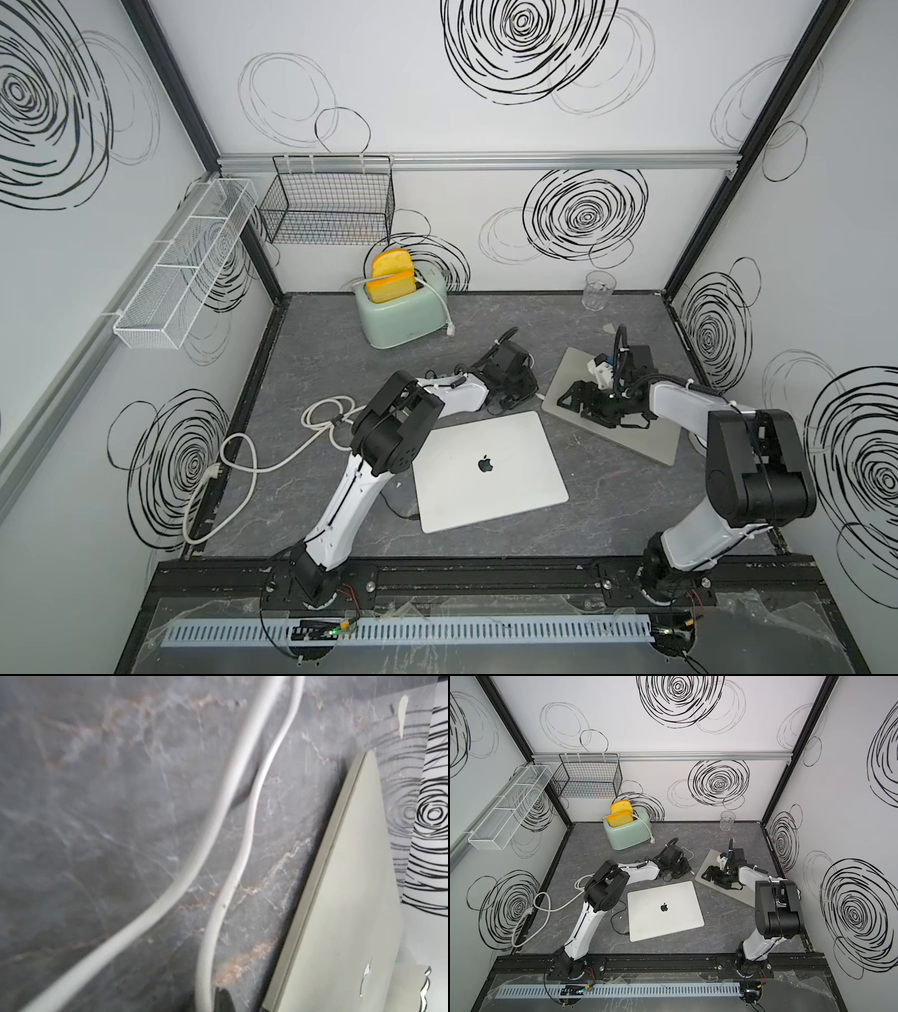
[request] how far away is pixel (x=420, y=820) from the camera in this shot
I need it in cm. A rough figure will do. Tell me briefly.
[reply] The distance from the camera to pixel (x=420, y=820) is 47 centimeters.
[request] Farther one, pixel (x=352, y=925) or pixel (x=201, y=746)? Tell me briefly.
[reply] Between pixel (x=352, y=925) and pixel (x=201, y=746), the one lying at greater depth is pixel (x=352, y=925).
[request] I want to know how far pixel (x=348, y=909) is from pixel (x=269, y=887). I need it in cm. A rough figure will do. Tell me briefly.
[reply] Straight-line distance, pixel (x=348, y=909) to pixel (x=269, y=887): 9 centimeters.
